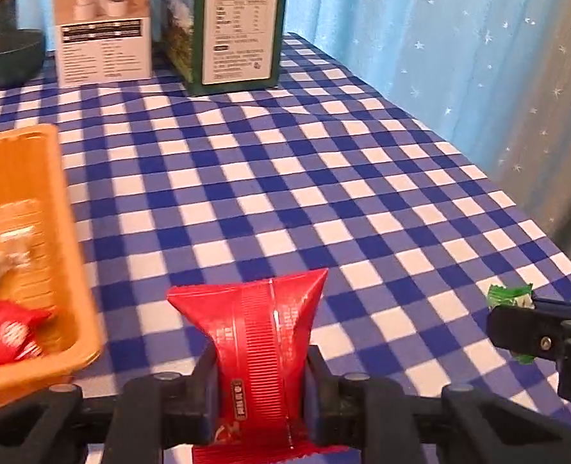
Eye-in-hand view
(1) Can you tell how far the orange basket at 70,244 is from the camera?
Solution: 295 mm
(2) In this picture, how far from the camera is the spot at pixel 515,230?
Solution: 482 mm
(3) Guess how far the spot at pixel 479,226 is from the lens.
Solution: 479 mm
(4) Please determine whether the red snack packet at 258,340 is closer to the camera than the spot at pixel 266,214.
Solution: yes
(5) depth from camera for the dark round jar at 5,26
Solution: 563 mm
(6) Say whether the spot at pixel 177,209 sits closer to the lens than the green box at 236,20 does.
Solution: yes
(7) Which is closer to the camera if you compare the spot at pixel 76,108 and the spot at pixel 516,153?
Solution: the spot at pixel 76,108
